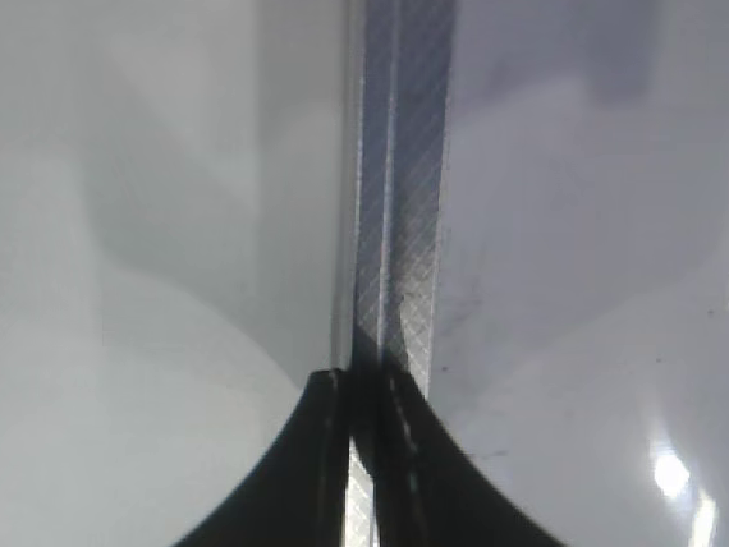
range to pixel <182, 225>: 11.2 cm
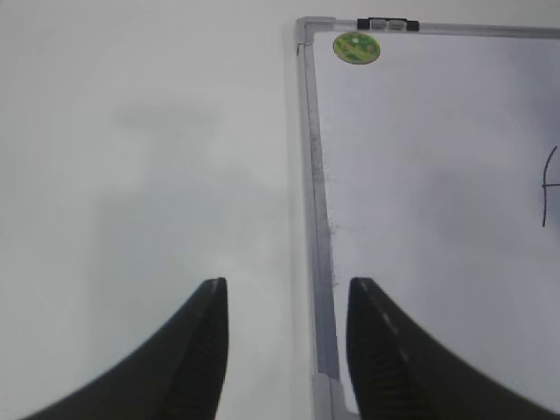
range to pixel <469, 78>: 48.6 cm
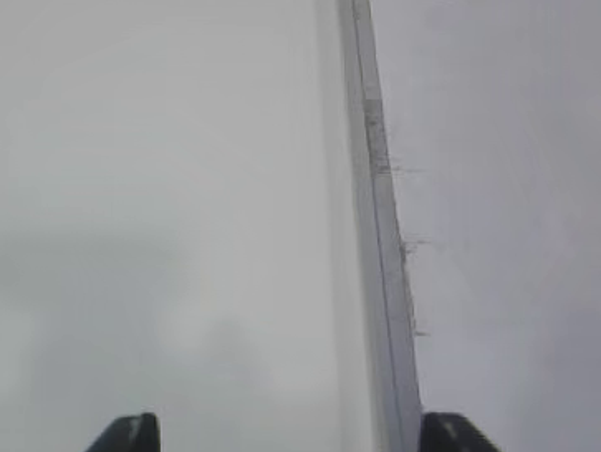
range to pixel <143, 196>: 41.5 cm
